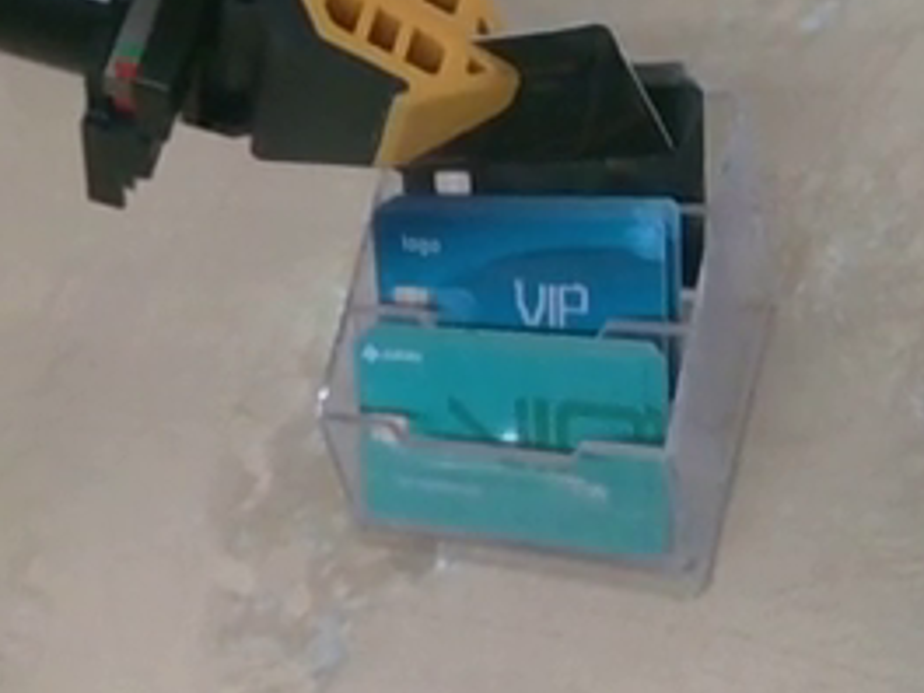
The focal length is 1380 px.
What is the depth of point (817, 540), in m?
0.355
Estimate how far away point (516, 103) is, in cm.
35.4
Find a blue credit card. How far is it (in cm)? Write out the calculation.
Position in the image: (530, 264)
Endpoints: (526, 197), (526, 327)
Apparent size = 327 - 197 = 130 px
Physical size: about 3.5 cm
Distance = focal length * physical size / apparent size = 1380 * 3.5 / 130 = 37.2 cm
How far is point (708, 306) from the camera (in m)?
0.366
